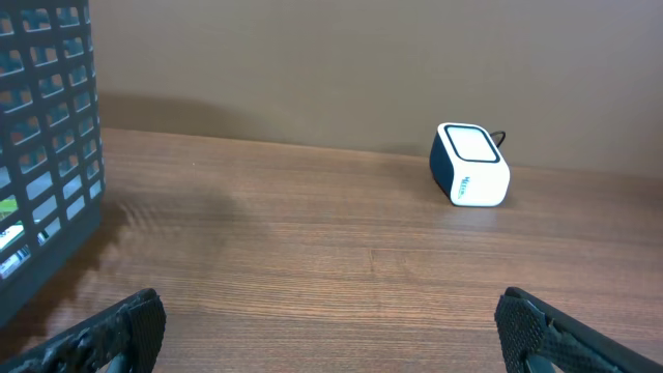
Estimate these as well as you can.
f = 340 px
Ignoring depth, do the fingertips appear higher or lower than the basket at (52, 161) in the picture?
In the picture, the fingertips appear lower than the basket at (52, 161).
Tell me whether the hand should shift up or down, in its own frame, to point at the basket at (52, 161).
In the gripper frame, the vertical direction toward the basket at (52, 161) is down.
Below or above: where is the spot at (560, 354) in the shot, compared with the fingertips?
The spot at (560, 354) appears below the fingertips in the shot.
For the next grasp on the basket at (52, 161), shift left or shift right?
To center on the basket at (52, 161), the arm must translate left.
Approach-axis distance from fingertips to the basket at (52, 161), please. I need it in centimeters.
Ignoring sideways offset, the basket at (52, 161) is ahead of the fingertips along the approach axis by 19 cm.
